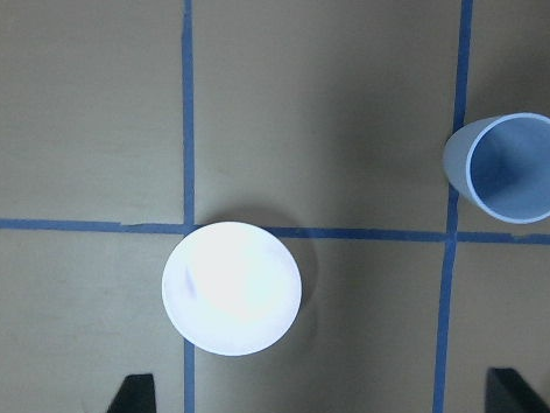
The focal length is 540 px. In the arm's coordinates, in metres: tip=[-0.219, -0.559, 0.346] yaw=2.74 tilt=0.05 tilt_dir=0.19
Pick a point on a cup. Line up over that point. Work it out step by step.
Cup: at (513, 163)
Where the gripper would land: (303, 201)
Gap right in the picture ≈ 0.181 m
Gap up in the picture ≈ 0.036 m
Picture right, in the arm's axes = (cos(yaw), sin(yaw)) = (cos(2.74), sin(2.74)) = (-0.920, 0.391)
Picture up, in the arm's axes = (-sin(yaw), cos(yaw)) = (-0.391, -0.920)
Move = gap right · picture right + gap up · picture up = 0.181 · (-0.920, 0.391) + 0.036 · (-0.391, -0.920) = (-0.181, 0.038) m
New position = tip + move = (-0.219, -0.559) + (-0.181, 0.038) = (-0.400, -0.521) m
Distance to move = √((-0.181)² + 0.038²) = 0.185 m
Lined up already (within 0.02 m)? 0.185 ≥ 0.02, so no
